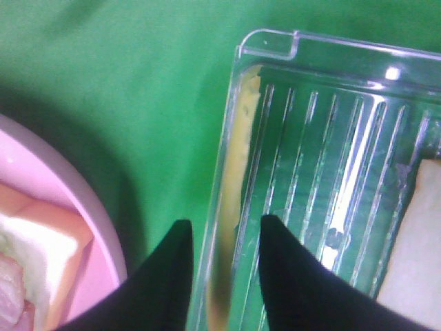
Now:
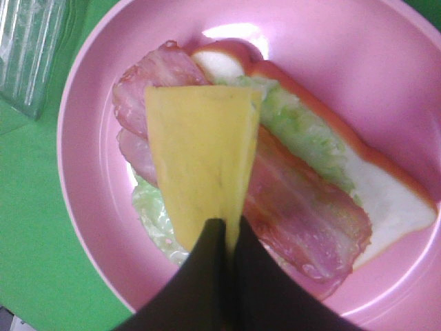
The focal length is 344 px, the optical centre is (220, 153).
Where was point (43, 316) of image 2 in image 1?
out of view
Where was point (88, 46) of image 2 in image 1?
out of view
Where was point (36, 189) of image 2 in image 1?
out of view
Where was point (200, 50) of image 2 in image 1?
out of view
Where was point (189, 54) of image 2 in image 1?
out of view
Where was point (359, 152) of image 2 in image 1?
[4, 211]
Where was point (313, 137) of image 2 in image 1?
out of view
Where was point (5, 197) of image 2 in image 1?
out of view
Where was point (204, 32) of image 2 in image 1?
out of view
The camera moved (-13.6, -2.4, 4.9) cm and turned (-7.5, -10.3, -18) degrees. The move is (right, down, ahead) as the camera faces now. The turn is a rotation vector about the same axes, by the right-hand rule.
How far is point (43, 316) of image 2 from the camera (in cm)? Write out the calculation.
In image 1: out of view, so can't triangulate
Estimated depth ≈ 29.4 cm
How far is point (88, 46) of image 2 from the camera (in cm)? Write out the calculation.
In image 1: out of view, so can't triangulate
Estimated depth ≈ 16.7 cm
